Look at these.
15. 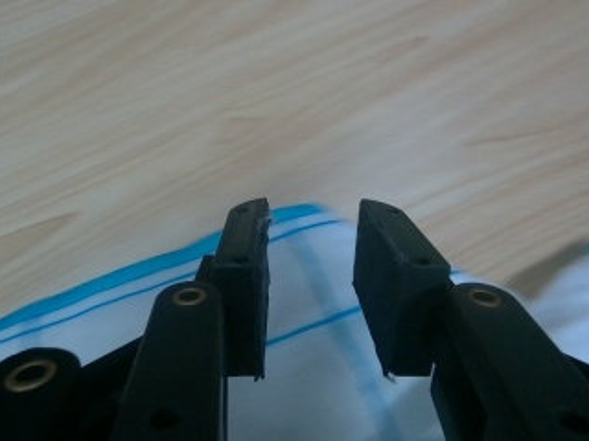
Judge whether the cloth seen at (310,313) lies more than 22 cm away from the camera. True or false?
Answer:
false
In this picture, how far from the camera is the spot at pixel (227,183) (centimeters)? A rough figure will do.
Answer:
approximately 16 cm
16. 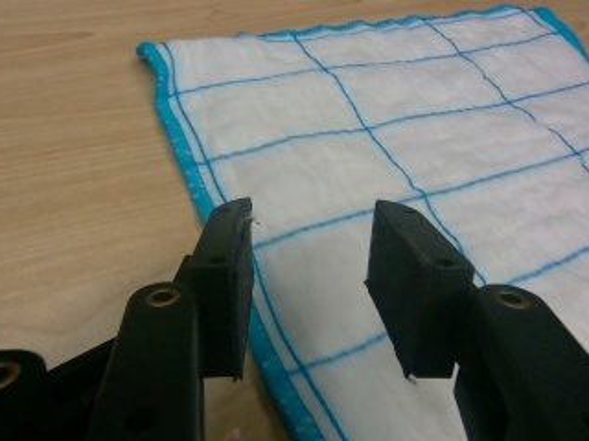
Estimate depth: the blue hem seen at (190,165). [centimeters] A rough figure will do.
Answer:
approximately 16 cm
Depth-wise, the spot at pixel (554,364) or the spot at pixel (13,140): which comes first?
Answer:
the spot at pixel (554,364)
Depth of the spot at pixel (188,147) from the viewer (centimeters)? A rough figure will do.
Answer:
approximately 17 cm
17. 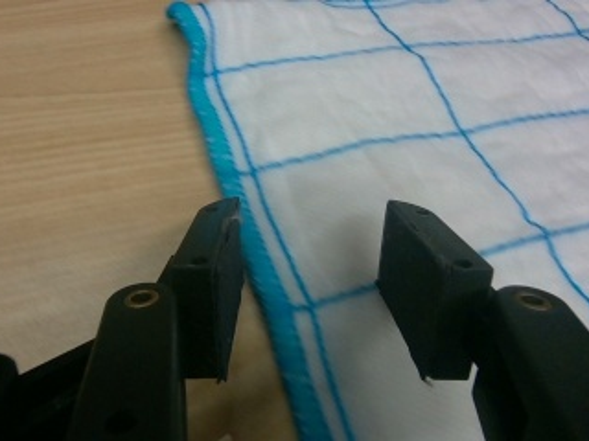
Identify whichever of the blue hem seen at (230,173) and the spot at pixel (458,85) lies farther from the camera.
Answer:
the spot at pixel (458,85)
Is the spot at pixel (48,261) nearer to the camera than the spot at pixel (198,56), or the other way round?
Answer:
the spot at pixel (48,261)
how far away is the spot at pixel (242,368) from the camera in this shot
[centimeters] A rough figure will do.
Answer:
approximately 10 cm
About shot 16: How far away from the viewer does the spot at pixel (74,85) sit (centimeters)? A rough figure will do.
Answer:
approximately 18 cm
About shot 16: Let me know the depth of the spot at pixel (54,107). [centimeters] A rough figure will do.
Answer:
approximately 17 cm
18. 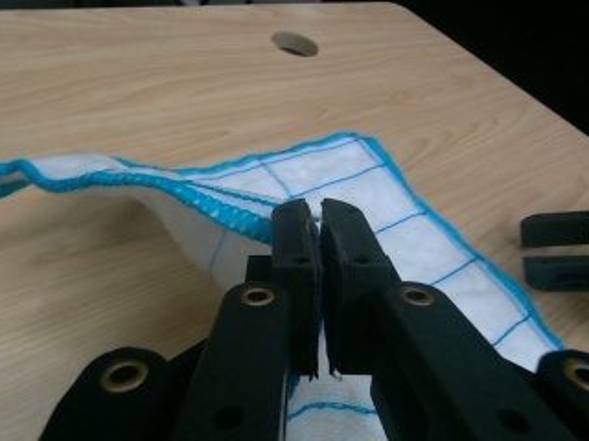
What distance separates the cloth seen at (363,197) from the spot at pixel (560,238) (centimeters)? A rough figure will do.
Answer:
approximately 13 cm
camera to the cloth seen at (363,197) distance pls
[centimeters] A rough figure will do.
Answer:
approximately 28 cm
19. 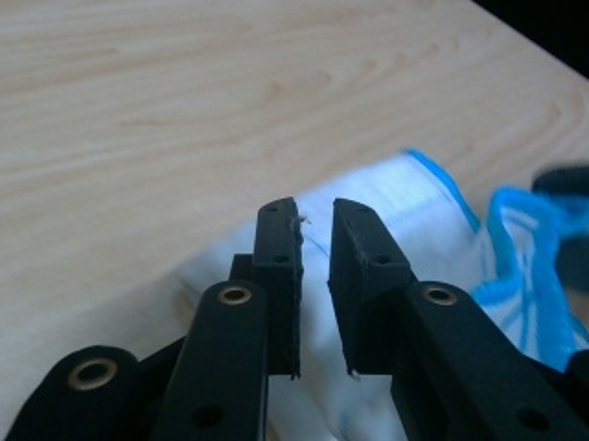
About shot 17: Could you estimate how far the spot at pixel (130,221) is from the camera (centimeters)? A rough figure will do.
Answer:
approximately 11 cm
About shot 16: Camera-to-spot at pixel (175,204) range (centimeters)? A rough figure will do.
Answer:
approximately 15 cm
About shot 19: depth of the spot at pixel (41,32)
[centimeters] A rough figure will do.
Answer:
approximately 21 cm
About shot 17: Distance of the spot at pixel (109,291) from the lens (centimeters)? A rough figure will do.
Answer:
approximately 10 cm
